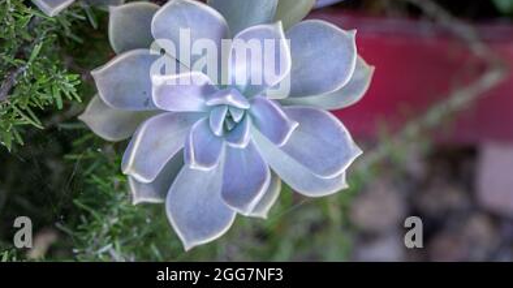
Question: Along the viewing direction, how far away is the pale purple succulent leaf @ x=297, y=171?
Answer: 46.3 centimeters

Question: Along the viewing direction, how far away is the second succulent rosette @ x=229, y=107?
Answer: 45.3 centimeters

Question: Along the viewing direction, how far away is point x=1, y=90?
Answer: 45.8 centimeters

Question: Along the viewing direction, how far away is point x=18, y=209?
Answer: 52.2 centimeters

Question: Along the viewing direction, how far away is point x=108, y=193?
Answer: 50.4 centimeters

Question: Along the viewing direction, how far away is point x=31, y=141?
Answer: 48.1 centimeters

